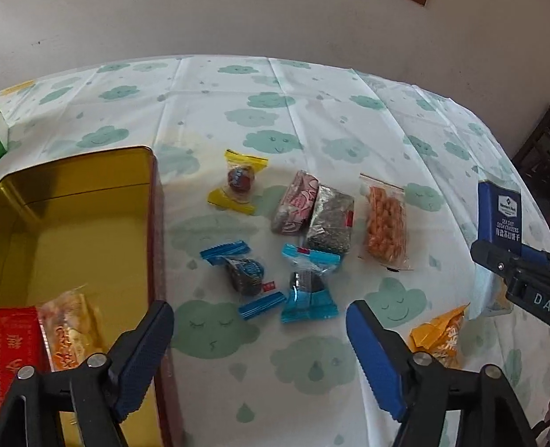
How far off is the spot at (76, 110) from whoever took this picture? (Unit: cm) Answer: about 30.3 cm
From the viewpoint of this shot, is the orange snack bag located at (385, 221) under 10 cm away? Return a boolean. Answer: false
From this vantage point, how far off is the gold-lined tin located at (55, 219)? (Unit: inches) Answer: about 8.0 in
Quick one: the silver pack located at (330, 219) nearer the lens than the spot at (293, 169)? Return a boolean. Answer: true
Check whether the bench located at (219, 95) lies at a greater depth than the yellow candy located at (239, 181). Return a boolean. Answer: true
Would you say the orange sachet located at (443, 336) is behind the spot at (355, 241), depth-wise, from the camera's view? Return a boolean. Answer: false
